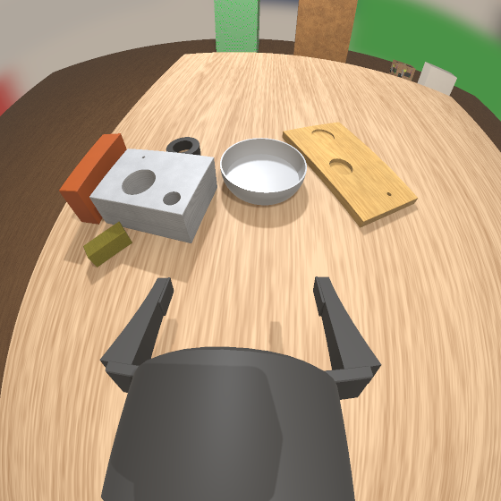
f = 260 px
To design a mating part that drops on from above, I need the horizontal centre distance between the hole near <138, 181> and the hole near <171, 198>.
5.7 centimeters

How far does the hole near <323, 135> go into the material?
0.4 centimeters

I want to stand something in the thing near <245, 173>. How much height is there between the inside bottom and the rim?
2.6 centimeters

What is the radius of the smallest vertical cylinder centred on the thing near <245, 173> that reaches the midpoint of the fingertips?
20.7 centimeters

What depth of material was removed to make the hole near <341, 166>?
0.8 centimeters

